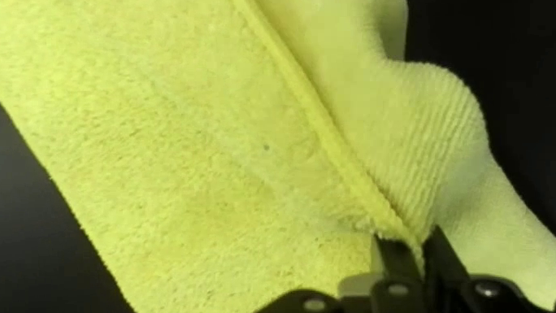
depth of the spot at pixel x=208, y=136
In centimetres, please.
25.5 centimetres

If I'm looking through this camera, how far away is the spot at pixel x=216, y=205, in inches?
10.3 inches

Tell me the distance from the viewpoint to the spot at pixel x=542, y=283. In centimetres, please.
20.8 centimetres

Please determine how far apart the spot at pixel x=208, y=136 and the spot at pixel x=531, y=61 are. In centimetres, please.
13.3 centimetres

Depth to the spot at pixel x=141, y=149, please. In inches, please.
10.4 inches

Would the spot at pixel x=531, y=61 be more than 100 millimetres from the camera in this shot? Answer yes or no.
yes

